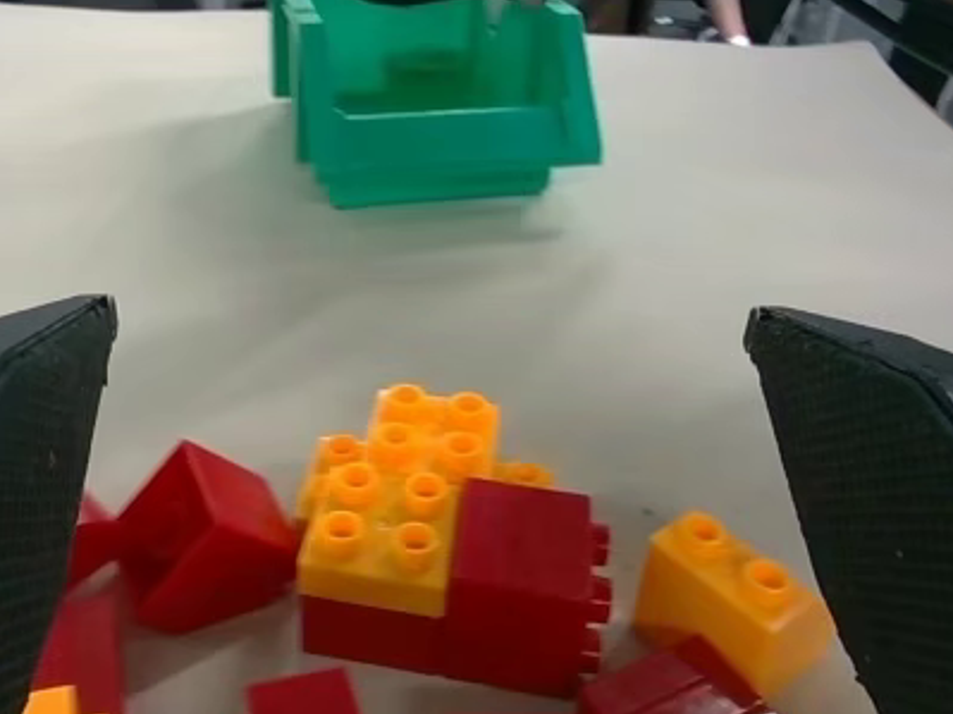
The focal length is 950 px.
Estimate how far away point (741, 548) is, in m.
0.208
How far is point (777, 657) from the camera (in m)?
0.191
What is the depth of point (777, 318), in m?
0.096
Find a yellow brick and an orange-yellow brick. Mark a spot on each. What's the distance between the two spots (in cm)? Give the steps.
Yellow brick: at (380, 528), depth ≈ 20.8 cm
Orange-yellow brick: at (715, 588), depth ≈ 19.7 cm
Difference in the image plane ≈ 7.1 cm
Depth difference = 20.8 - 19.7 = 1.1 cm
Straight-line distance = √(difference in the image plane² + depth difference²) = √(7.1² + 1.1²) = 7.2 cm
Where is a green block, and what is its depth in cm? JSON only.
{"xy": [497, 118], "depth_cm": 39.2}
